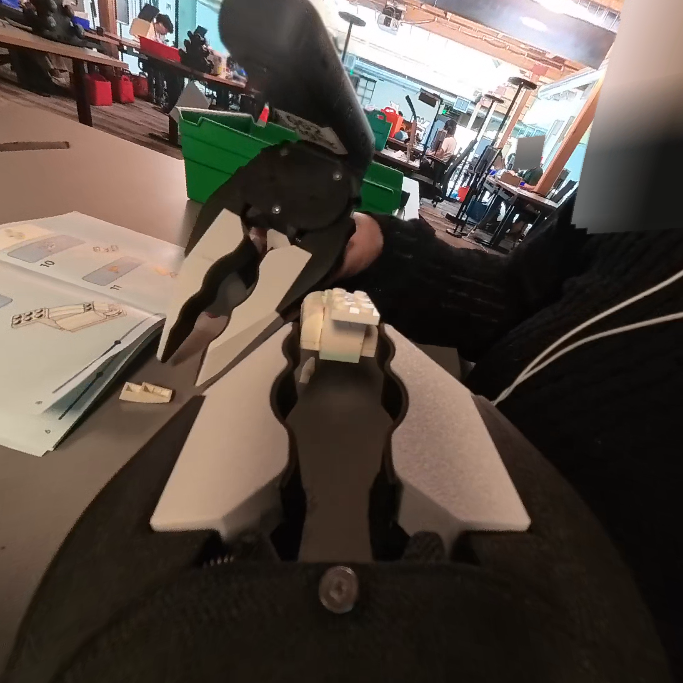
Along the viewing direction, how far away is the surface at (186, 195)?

about 490 millimeters

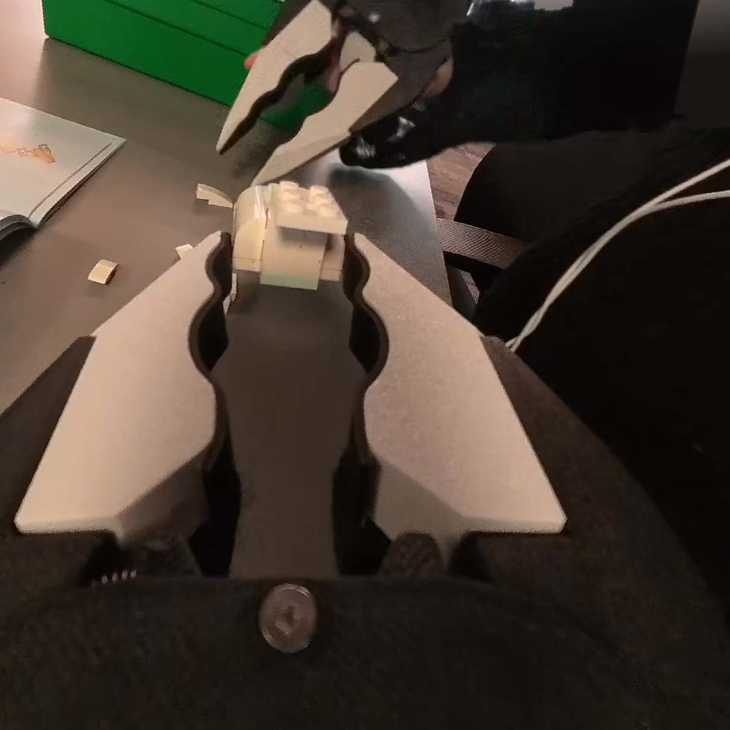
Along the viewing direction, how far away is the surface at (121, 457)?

about 69 millimeters

